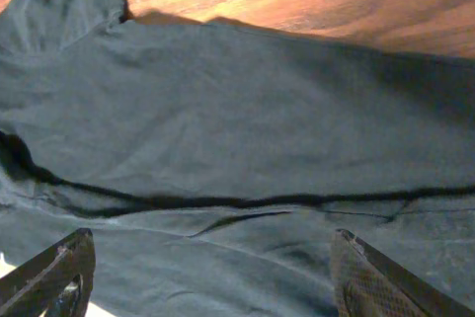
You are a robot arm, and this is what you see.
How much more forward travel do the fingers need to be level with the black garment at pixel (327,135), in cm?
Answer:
About 10.7 cm.
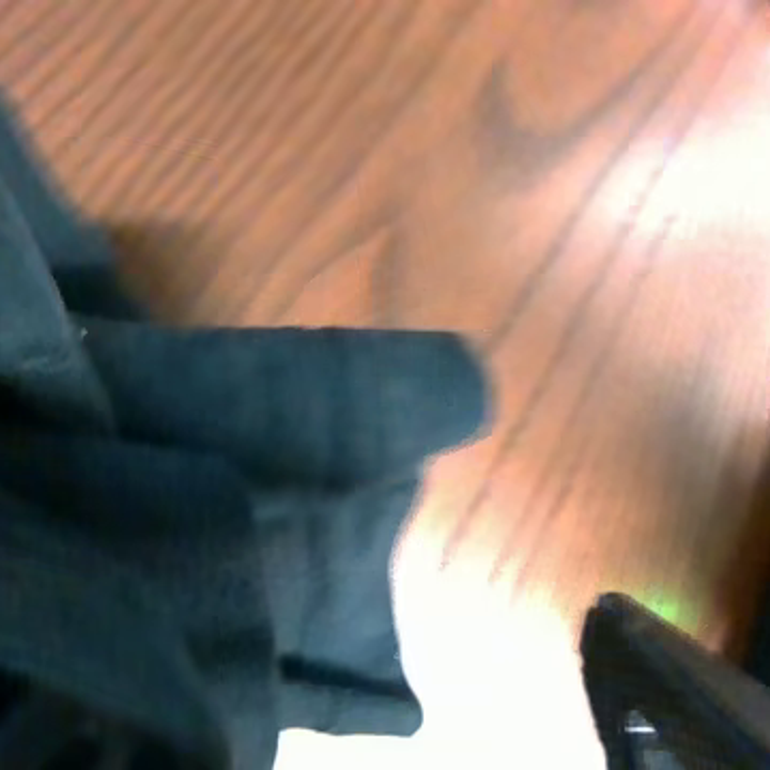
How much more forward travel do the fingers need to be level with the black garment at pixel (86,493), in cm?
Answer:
About 3.4 cm.
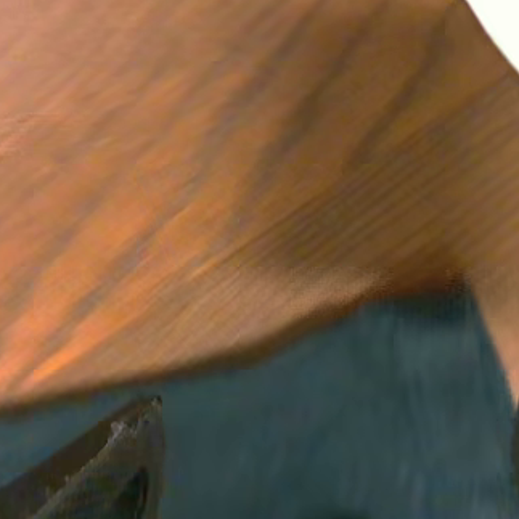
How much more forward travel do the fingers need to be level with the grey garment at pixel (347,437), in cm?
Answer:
About 5.2 cm.
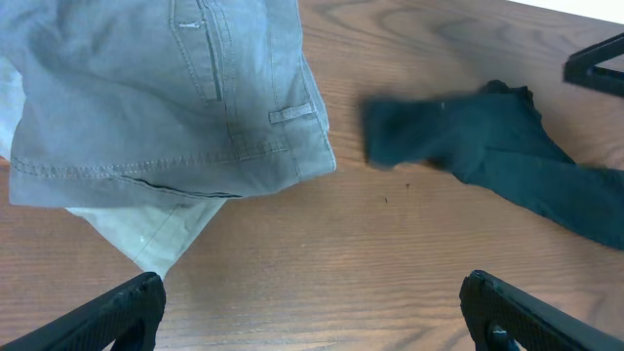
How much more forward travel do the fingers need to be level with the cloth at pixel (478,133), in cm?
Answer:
About 35.2 cm.
